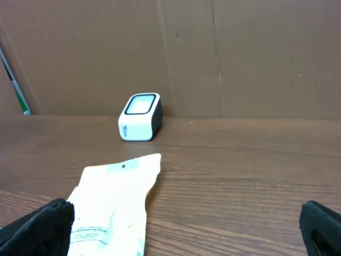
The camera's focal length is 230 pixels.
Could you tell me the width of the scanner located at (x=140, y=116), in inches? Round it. 4
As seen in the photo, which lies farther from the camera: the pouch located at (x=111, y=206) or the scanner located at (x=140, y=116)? scanner
